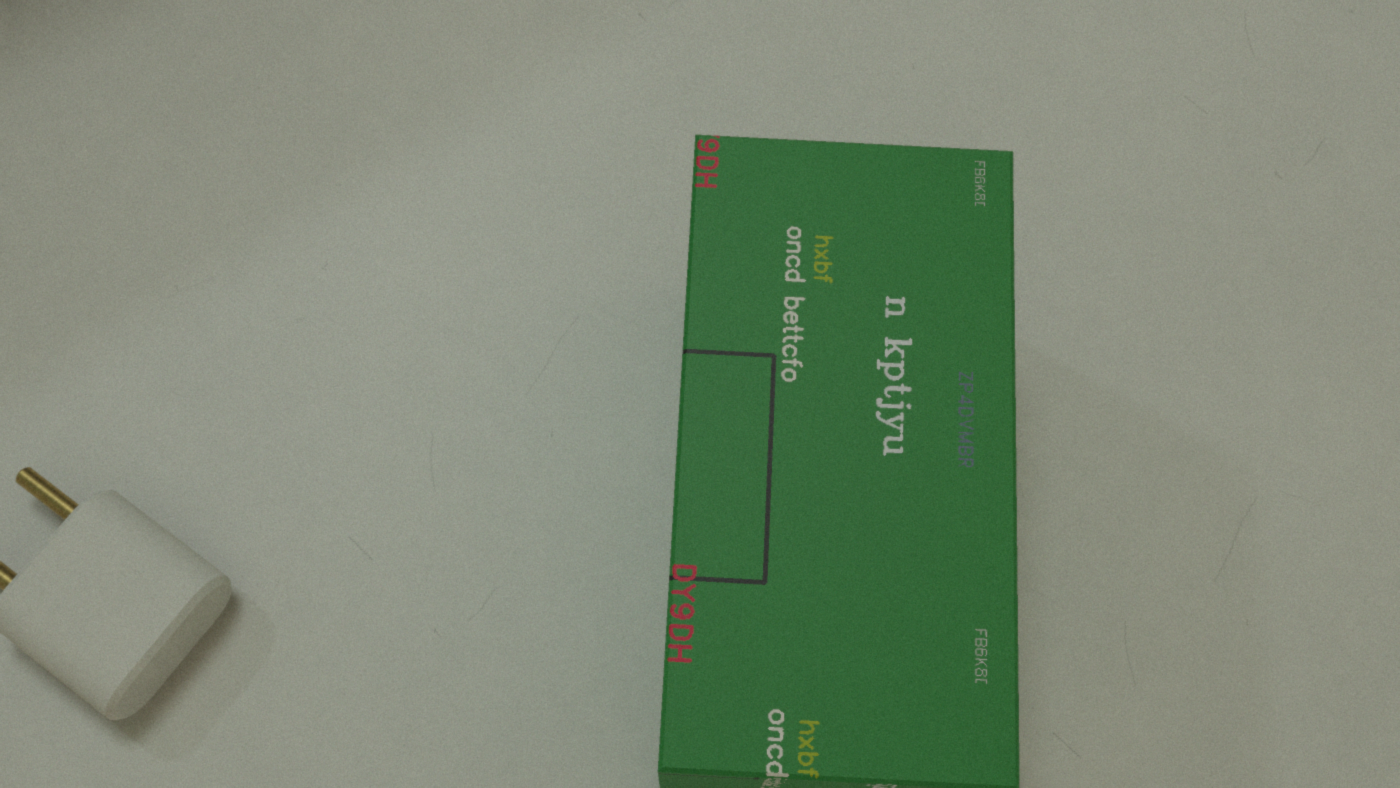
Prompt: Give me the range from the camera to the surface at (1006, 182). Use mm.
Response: Its depth is about 303 mm.

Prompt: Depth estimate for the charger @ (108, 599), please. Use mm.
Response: It's about 336 mm away.

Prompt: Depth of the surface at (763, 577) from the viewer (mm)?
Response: Around 279 mm.

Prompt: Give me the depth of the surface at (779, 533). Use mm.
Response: Roughly 281 mm from the viewpoint.

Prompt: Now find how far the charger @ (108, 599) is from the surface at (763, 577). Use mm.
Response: I'd say 145 mm.

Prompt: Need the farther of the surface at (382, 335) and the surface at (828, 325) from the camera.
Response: That's the surface at (382, 335).

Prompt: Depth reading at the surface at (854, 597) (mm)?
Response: I'd estimate 278 mm.

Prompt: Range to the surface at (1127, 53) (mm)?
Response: 400 mm from the camera.

